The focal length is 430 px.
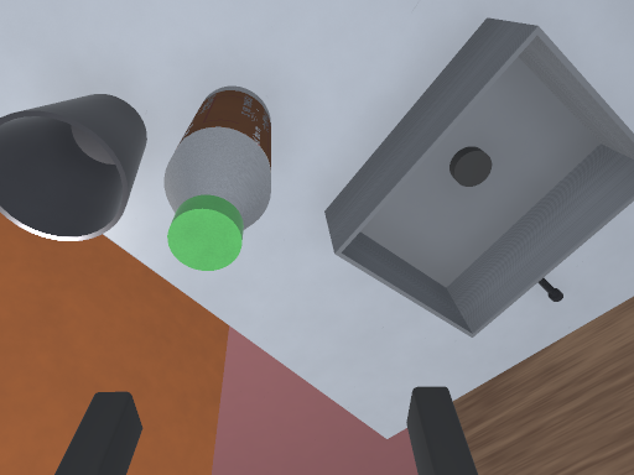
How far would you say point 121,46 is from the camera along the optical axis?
29.2 cm

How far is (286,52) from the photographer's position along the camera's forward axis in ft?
0.99

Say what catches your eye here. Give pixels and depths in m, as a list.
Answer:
- bolt (551, 291): 0.431 m
- cup (69, 166): 0.303 m
- bottle (219, 178): 0.192 m
- bin (524, 192): 0.376 m
- cap (471, 166): 0.346 m

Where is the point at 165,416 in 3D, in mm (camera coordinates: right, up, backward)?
(-267, -315, -753)

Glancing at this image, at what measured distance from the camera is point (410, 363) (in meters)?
0.48

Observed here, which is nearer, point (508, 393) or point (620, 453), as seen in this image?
point (620, 453)

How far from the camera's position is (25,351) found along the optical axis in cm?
62.7

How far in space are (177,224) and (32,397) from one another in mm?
590

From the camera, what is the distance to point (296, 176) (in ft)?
1.16

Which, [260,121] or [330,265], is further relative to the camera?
[330,265]

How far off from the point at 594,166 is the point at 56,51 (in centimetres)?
41.6

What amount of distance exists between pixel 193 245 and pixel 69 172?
18.0cm

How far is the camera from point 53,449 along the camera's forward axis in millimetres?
575

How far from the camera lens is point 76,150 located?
0.32 m

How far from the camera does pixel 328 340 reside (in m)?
0.45

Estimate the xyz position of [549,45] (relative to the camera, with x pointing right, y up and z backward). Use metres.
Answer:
(0.137, 0.113, -0.251)

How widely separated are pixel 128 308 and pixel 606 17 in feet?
2.77

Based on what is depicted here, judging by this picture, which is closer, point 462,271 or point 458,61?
point 458,61
